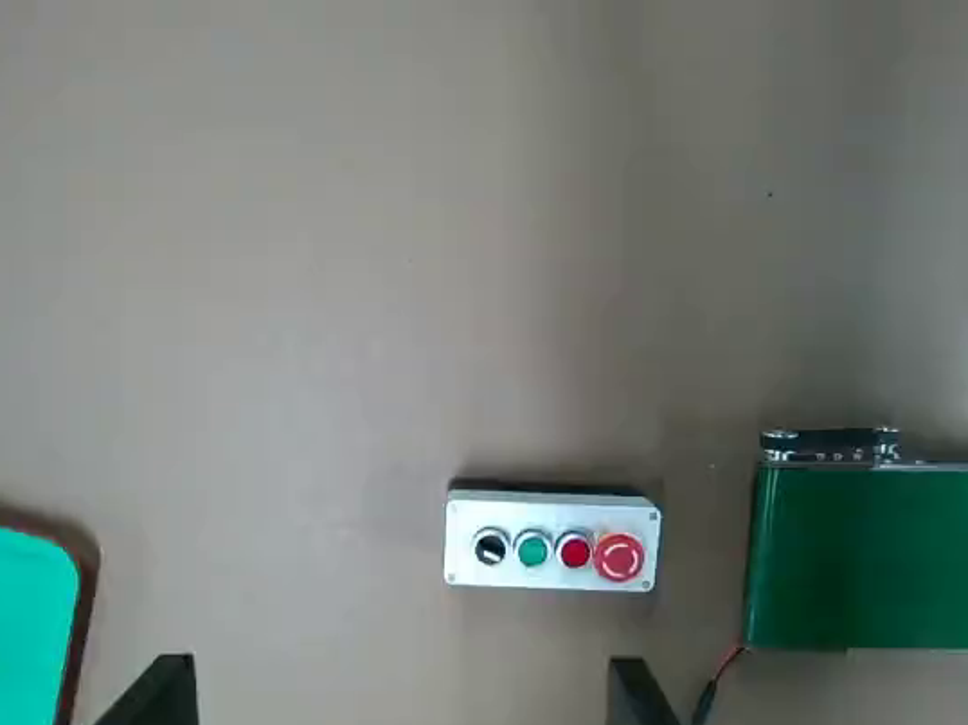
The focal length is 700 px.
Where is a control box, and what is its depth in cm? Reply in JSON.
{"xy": [555, 538], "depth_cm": 55.4}
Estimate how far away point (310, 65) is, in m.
0.553
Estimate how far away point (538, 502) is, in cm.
55.4
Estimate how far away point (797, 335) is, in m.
0.586
